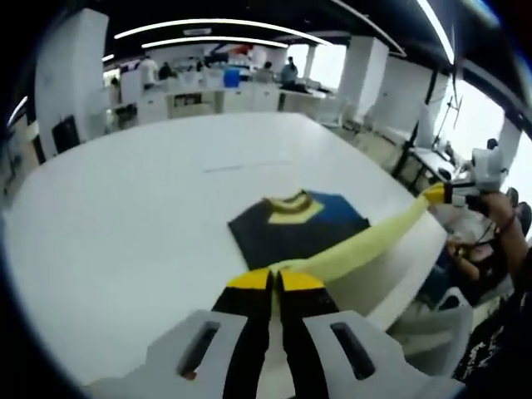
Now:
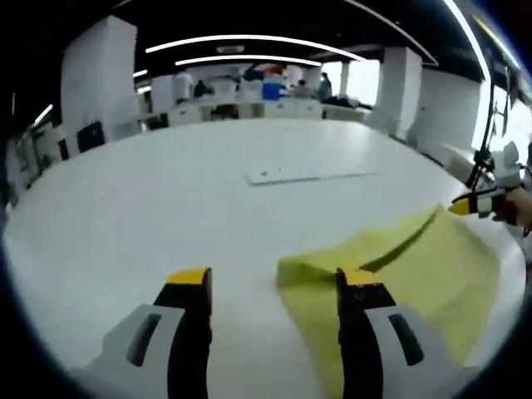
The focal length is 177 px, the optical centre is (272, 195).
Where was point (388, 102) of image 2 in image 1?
[349, 88]
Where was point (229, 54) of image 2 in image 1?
[196, 36]
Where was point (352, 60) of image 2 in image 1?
[318, 44]
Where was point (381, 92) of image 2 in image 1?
[344, 78]
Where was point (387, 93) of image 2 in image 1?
[349, 79]
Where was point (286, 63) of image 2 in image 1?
[252, 44]
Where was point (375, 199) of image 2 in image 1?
[274, 178]
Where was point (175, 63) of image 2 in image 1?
[142, 46]
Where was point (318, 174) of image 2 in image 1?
[244, 163]
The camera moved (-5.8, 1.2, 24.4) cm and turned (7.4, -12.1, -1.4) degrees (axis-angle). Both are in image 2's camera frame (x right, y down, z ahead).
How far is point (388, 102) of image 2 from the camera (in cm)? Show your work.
Match in image 1: (349, 88)
Lens distortion: too large to triangulate
Depth ≈ 318.2 cm
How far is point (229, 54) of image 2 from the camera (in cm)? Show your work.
Match in image 1: (196, 36)
Lens distortion: too large to triangulate
Depth ≈ 467.7 cm
